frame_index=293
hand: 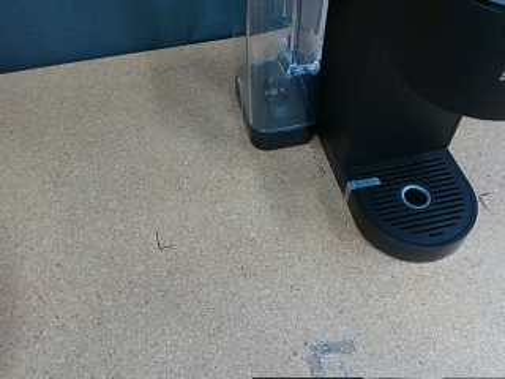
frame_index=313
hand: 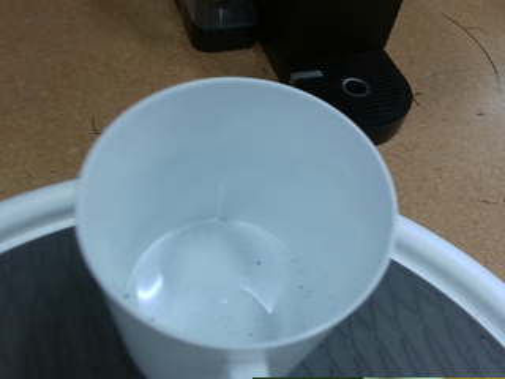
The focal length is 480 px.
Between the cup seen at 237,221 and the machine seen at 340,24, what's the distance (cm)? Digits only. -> 36.5
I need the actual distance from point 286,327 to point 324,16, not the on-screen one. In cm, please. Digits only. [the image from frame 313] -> 38.2
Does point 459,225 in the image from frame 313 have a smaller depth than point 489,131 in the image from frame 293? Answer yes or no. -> yes
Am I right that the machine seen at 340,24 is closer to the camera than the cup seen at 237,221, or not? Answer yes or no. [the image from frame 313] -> no
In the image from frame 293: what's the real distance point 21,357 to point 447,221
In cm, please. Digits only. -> 40.1
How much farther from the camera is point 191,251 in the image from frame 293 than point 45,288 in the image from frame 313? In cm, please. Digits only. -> 30.1
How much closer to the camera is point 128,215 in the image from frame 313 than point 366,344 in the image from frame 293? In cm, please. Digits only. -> 27.7
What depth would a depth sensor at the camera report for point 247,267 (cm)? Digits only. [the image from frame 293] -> 46.5
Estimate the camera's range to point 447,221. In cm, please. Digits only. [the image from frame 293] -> 46.3
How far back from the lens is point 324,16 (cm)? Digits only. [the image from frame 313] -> 47.4
